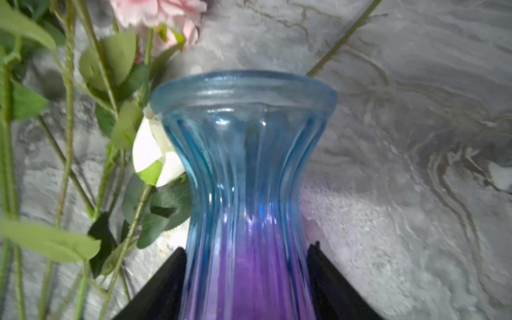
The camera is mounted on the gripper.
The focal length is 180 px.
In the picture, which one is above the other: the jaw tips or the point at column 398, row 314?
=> The jaw tips
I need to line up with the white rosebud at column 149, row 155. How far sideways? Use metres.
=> 0.07 metres to the left
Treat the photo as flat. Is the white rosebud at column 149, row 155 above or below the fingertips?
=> Above
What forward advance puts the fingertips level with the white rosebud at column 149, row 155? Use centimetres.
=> Around 5 centimetres
